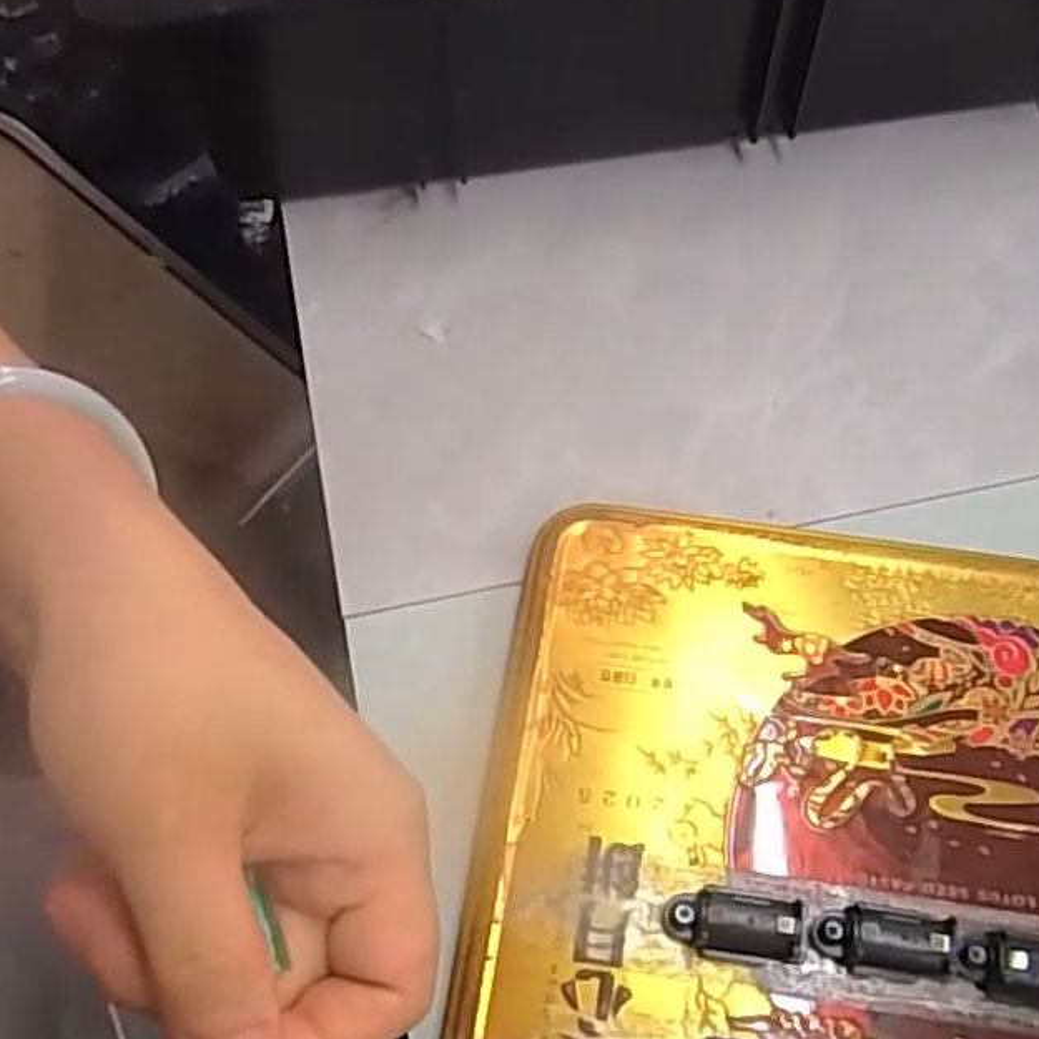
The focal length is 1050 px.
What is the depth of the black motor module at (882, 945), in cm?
27.1
